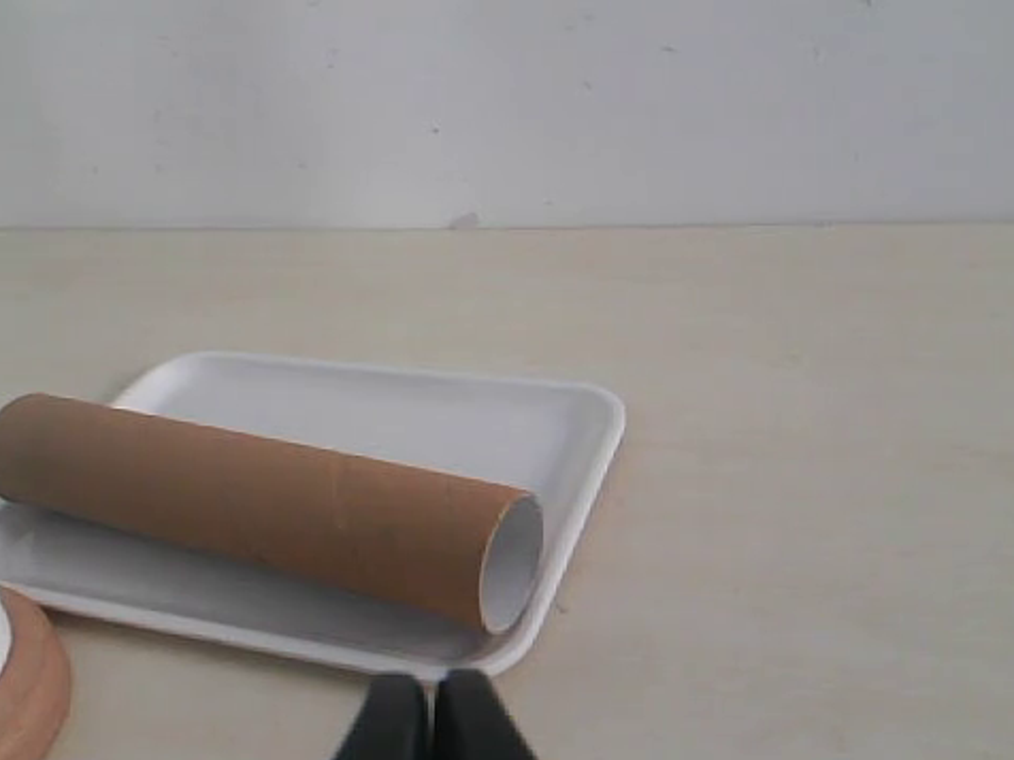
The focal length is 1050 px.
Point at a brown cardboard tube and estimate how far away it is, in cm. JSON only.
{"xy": [444, 543], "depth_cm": 35.4}
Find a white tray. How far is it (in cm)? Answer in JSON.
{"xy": [537, 435], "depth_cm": 49.2}
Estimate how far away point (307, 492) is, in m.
0.383
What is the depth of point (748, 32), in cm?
59.1
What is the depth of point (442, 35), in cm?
64.3
